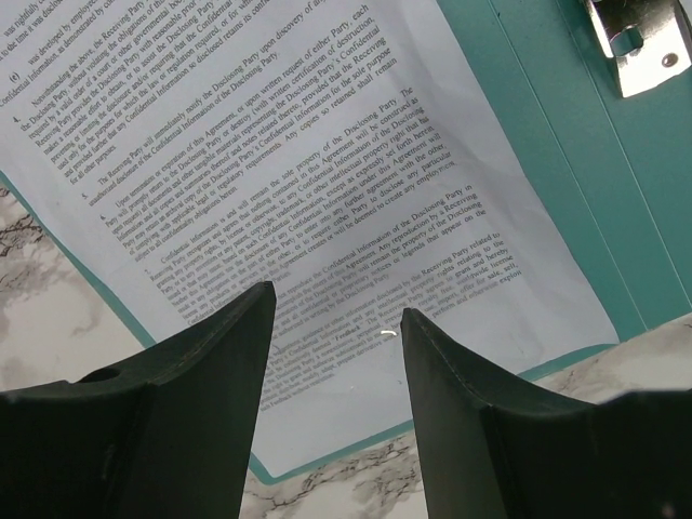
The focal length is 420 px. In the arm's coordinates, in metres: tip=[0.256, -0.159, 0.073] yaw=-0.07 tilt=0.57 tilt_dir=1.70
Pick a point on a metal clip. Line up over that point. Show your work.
Metal clip: at (656, 24)
Spot straight below the gripper: (351, 265)
Error right in the picture ≈ 0.114 m
Error up in the picture ≈ 0.100 m
Picture right, in the arm's axes = (cos(yaw), sin(yaw)) = (cos(-0.07), sin(-0.07)) = (0.998, -0.070)
Picture up, in the arm's axes = (-sin(yaw), cos(yaw)) = (0.070, 0.998)
Move = error right · picture right + error up · picture up = 0.114 · (0.998, -0.070) + 0.100 · (0.070, 0.998) = (0.121, 0.092) m
Goal = tip + move = (0.256, -0.159) + (0.121, 0.092) = (0.377, -0.067) m
Distance to move = √(0.121² + 0.092²) = 0.152 m
Lined up before the move (within 0.02 m)? 0.152 ≥ 0.02, so no
